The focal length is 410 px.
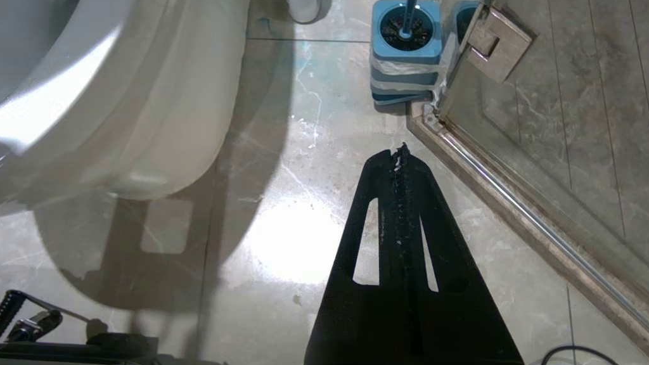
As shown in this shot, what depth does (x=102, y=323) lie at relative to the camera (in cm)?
66.2

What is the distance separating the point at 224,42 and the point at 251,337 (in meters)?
0.49

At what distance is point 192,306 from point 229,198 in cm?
18.3

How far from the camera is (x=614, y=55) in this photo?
13.85 inches

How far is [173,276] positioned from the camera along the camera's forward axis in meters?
0.68

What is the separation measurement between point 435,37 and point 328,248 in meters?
0.37

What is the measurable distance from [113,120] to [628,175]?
0.55 m

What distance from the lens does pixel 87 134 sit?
1.217ft

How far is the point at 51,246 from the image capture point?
707 millimetres

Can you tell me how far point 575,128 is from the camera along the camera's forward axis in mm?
452

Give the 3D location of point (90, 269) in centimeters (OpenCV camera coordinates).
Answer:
(-38.0, 14.3, 69.0)

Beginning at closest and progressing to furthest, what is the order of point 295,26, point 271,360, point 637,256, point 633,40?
point 633,40 → point 637,256 → point 271,360 → point 295,26

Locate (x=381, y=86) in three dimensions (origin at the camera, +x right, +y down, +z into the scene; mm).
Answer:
(92, -154, 654)

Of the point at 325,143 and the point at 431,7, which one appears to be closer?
the point at 431,7

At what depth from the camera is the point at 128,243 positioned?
69.9 centimetres

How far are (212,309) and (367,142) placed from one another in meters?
0.38

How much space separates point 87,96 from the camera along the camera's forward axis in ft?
1.13

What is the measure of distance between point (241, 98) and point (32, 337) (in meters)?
0.47

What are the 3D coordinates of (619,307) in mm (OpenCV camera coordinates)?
(449, 190, 581)

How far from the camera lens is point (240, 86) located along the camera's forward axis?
766 mm

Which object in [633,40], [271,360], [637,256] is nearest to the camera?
[633,40]

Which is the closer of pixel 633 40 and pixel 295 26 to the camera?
pixel 633 40

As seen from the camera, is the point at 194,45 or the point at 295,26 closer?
the point at 194,45
